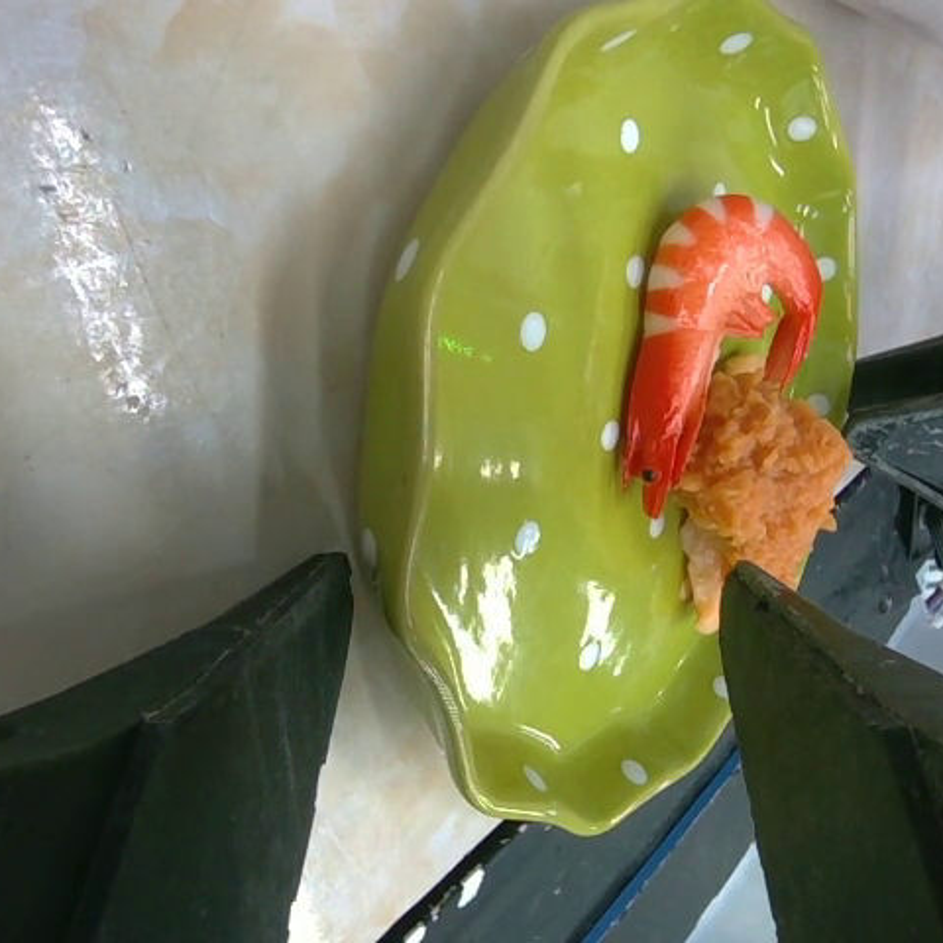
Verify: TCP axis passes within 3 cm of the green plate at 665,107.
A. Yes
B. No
B
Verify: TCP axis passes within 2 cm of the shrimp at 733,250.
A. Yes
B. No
B
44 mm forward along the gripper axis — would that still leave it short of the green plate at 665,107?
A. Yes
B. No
A
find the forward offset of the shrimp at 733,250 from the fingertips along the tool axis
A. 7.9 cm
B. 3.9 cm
A
